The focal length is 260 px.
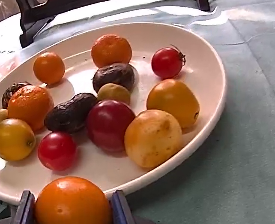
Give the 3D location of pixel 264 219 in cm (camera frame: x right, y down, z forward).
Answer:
(7.9, 6.0, 13.6)

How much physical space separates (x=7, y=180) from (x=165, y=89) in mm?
146

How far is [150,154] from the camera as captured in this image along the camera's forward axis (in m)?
0.16

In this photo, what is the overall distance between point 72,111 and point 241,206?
14.1cm

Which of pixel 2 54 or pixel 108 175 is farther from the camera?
pixel 2 54

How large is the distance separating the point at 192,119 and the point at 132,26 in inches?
6.95

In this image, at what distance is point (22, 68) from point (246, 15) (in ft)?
1.04

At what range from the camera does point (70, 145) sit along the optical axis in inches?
7.52

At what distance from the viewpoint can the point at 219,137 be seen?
193mm

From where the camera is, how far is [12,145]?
0.648ft

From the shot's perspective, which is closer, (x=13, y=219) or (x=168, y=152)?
(x=13, y=219)

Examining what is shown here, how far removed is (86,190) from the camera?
10.8cm

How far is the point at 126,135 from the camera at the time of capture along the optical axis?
6.89 inches

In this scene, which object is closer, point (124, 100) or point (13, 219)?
point (13, 219)

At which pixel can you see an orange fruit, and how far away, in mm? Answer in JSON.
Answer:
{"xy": [74, 220], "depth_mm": 99}

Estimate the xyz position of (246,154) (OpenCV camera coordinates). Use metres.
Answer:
(0.078, 0.028, 0.175)

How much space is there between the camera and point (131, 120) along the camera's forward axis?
7.47 inches

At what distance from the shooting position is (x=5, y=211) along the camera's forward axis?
0.18m
